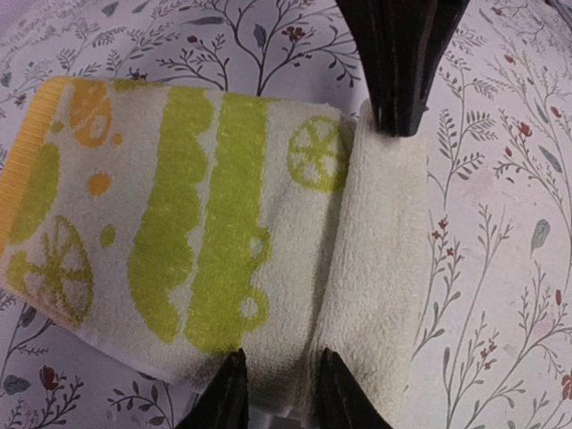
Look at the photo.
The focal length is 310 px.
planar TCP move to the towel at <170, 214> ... 4 cm left, 4 cm up.
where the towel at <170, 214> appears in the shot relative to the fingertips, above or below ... Above.
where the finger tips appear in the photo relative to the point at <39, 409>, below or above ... Above.
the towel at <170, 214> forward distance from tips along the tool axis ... 4 cm.
